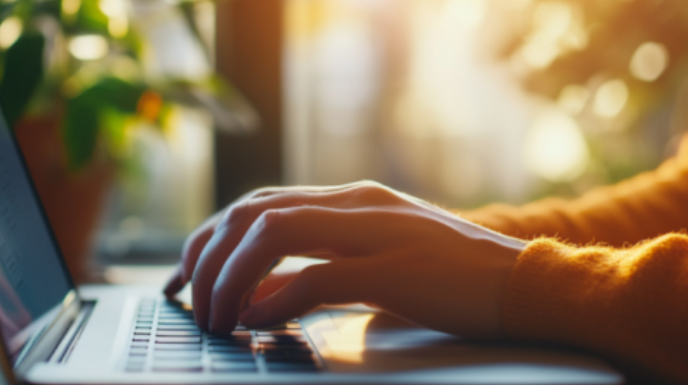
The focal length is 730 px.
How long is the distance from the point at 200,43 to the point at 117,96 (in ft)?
0.59

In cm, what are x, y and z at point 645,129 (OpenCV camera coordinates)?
(66, -14, 155)

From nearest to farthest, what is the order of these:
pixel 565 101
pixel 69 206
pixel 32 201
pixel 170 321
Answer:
pixel 170 321, pixel 32 201, pixel 69 206, pixel 565 101

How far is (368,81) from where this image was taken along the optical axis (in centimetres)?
242

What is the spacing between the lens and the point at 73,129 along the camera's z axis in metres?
1.05

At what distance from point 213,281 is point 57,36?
83 centimetres

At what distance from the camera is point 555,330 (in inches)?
17.6

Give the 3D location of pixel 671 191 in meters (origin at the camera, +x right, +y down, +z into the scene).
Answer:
(0.35, 0.00, 0.76)

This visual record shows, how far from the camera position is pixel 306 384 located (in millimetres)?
375

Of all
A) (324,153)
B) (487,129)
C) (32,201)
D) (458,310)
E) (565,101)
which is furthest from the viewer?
(487,129)

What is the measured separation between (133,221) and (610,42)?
1039 millimetres

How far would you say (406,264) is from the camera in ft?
1.59

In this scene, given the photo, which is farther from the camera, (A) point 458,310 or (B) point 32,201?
(B) point 32,201

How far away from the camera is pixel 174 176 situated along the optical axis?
1.61 meters

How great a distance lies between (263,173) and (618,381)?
121 cm

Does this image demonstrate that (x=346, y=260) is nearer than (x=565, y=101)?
Yes

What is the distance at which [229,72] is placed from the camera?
1522 mm

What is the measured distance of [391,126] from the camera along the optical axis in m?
2.45

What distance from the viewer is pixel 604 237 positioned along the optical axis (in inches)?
28.9

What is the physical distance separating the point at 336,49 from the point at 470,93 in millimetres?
456

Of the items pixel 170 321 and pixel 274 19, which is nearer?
pixel 170 321

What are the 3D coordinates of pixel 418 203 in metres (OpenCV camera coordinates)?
(0.06, 0.01, 0.54)

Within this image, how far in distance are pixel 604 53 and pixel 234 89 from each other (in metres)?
0.73
